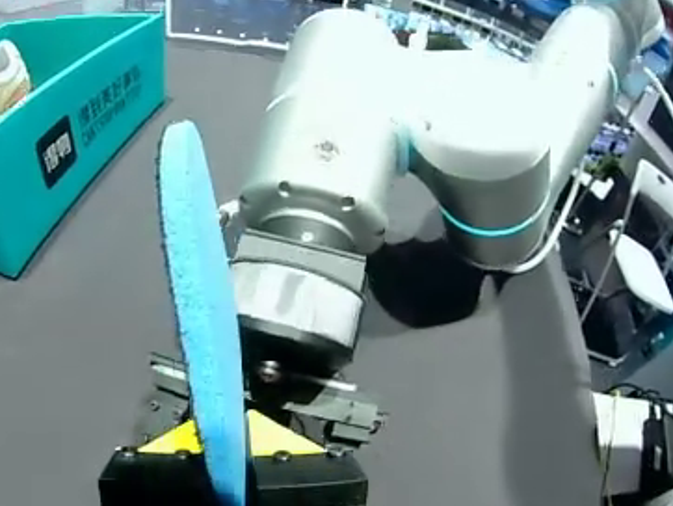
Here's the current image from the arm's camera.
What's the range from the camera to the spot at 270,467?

approx. 81 mm

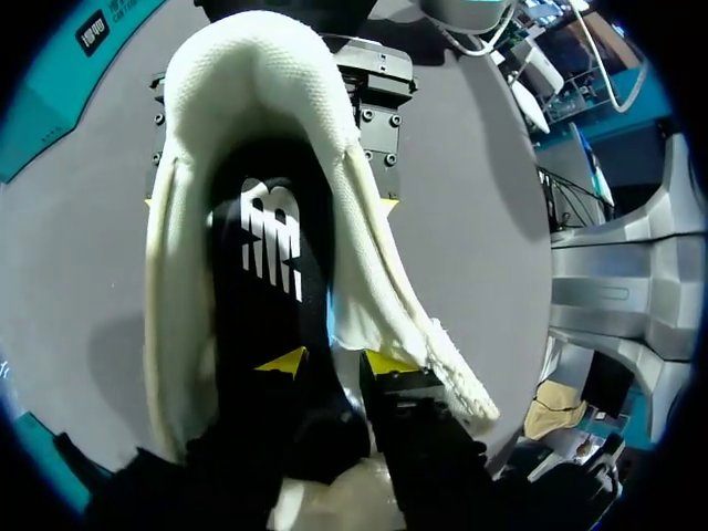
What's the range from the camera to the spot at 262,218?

approx. 99 mm

